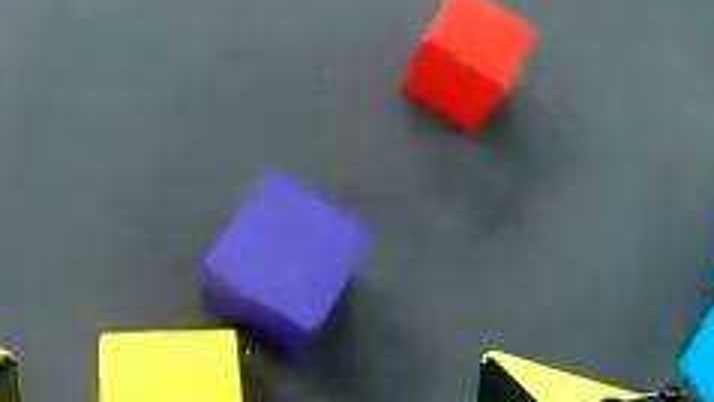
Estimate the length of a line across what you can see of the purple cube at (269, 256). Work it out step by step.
Real size ≈ 3.0 cm
Edge pixels: (226, 231), (338, 296)
Size in pixels = √((338 − 226)² + (296 − 231)²) = 129 px
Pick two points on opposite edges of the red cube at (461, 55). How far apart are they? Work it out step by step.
Real size ≈ 3.0 cm
Edge pixels: (427, 35), (513, 85)
Size in pixels = √((513 − 427)² + (85 − 35)²) = 99 px
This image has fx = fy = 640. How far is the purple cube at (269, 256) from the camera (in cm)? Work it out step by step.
Distance = focal length × real size ÷ size in pixels = 640 × 3.0 ÷ 129 = 14.9 cm
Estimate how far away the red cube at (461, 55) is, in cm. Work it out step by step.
Distance = focal length × real size ÷ size in pixels = 640 × 3.0 ÷ 99 = 19.4 cm
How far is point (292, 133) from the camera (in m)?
0.198
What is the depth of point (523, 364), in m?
0.095
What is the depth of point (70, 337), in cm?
15.7
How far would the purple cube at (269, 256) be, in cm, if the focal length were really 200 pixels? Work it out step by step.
Distance = focal length × real size ÷ size in pixels = 200 × 3.0 ÷ 129 = 4.7 cm
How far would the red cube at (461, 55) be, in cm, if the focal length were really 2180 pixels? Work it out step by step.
Distance = focal length × real size ÷ size in pixels = 2180 × 3.0 ÷ 99 = 66.1 cm
